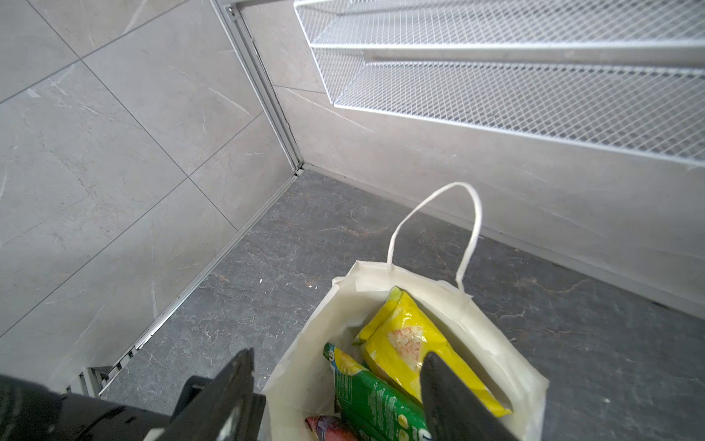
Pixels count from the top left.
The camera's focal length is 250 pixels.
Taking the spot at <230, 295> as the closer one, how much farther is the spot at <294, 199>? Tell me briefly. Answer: 13.2 centimetres, approximately.
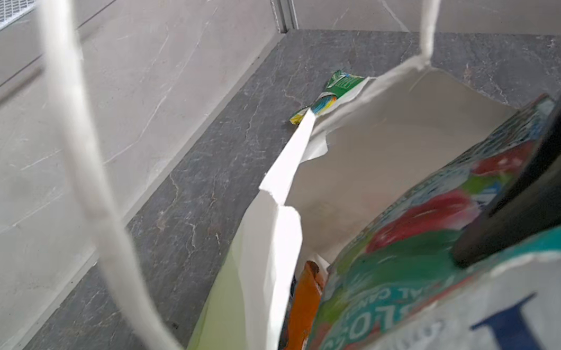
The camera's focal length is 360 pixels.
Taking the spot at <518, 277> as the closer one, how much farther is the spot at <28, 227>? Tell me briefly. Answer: 36.3 centimetres, approximately.
